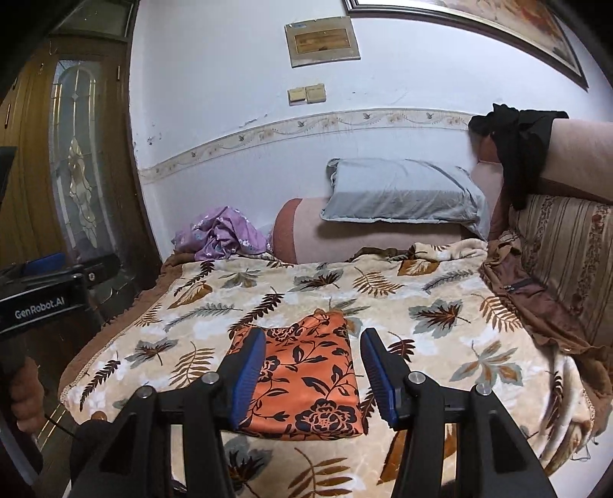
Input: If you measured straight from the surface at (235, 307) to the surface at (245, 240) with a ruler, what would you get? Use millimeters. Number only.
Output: 306
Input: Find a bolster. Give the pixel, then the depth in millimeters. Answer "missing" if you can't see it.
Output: (345, 238), 828 mm
